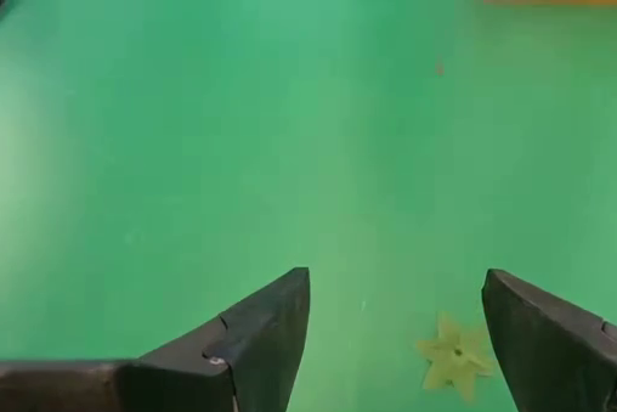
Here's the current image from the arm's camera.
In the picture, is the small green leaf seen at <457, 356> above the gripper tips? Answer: no
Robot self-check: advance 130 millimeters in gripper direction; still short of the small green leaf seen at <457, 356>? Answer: no
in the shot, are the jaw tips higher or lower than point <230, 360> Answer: higher
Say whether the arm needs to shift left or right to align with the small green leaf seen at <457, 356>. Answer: right
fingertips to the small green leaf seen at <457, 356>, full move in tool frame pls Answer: right 40 millimeters, down 79 millimeters, forward 72 millimeters
